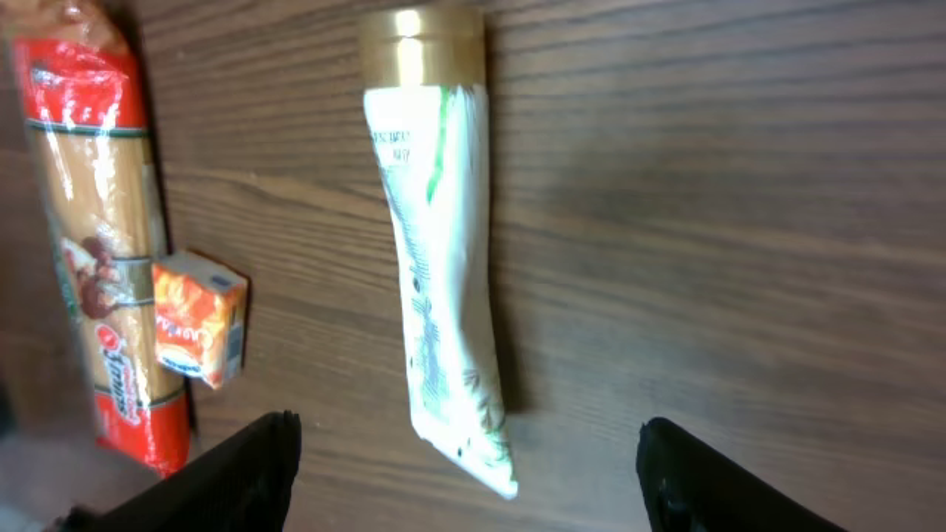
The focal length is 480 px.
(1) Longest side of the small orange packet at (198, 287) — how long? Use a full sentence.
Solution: Taking its longest dimension, the small orange packet at (198, 287) measures about 0.074 metres.
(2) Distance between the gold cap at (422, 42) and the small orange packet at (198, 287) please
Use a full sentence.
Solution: Between the gold cap at (422, 42) and the small orange packet at (198, 287), the distance is 0.197 metres.
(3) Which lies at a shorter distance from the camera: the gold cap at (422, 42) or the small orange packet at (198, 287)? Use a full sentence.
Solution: Of the two, the gold cap at (422, 42) and the small orange packet at (198, 287), the one nearest the camera is the gold cap.
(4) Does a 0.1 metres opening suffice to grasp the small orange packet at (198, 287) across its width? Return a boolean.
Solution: true
